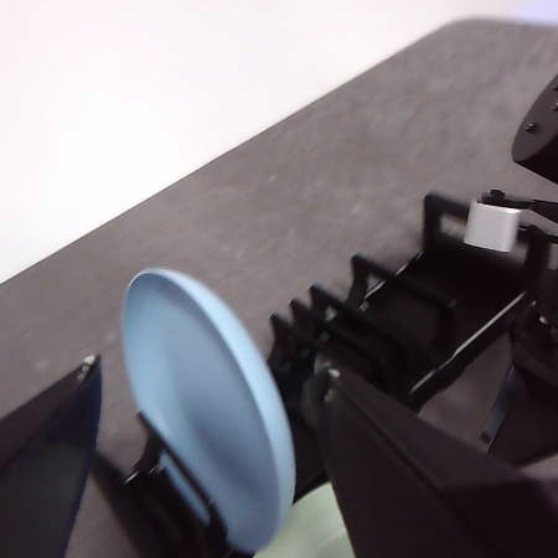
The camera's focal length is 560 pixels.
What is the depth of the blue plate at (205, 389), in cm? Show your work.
Actual size ≈ 18.8 cm
Opposite edges: (133, 281), (287, 510)
Apparent size = √((287 - 133)² + (510 - 281)²) = 276 px
Distance from the camera = focal length · actual size / apparent size = 560 · 18.8 / 276 = 38.1 cm
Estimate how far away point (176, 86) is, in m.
0.816
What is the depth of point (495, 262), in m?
0.513
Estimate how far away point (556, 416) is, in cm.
28.0
